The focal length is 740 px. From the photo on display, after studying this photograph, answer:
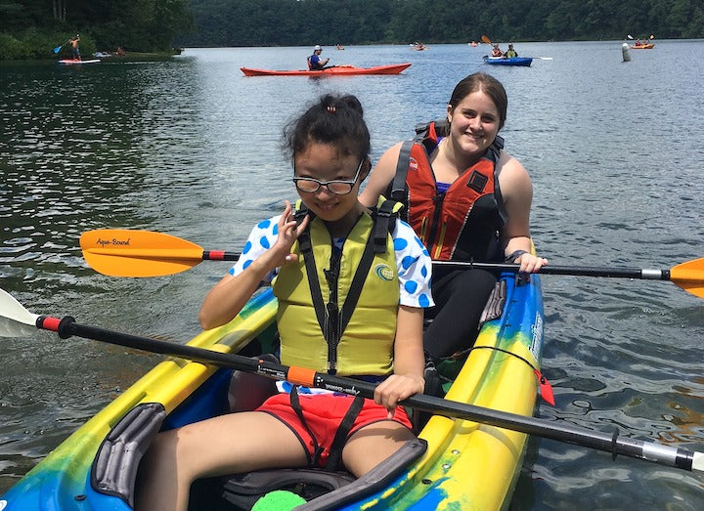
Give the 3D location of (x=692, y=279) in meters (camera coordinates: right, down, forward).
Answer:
(1.73, 0.12, 3.78)

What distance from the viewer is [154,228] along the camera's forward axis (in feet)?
23.5

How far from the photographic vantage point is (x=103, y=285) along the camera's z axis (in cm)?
549

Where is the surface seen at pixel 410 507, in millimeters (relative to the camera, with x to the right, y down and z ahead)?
(160, 694, 2041)

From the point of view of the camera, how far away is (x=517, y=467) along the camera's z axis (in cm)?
253

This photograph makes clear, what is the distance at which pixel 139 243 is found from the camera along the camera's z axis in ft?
13.1

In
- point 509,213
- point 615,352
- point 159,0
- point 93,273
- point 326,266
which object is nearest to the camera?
point 326,266

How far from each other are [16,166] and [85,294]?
18.2 feet

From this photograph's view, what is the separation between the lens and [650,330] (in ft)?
15.4

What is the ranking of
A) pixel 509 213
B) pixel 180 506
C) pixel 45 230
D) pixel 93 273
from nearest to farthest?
pixel 180 506, pixel 509 213, pixel 93 273, pixel 45 230

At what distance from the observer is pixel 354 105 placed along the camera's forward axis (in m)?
2.48

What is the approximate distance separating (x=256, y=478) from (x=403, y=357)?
1.95ft

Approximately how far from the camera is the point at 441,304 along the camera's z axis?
3.46 m

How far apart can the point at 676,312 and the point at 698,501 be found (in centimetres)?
221

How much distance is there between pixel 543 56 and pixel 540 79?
2312cm

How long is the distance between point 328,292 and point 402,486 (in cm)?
67

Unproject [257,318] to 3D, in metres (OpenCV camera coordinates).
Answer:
(-0.41, 0.27, 3.26)

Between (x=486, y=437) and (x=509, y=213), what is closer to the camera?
(x=486, y=437)

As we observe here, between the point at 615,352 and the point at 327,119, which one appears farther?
the point at 615,352

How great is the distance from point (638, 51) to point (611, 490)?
172 feet

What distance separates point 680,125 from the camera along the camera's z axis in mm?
13523

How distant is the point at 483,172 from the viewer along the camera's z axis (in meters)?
3.50

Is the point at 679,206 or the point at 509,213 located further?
the point at 679,206
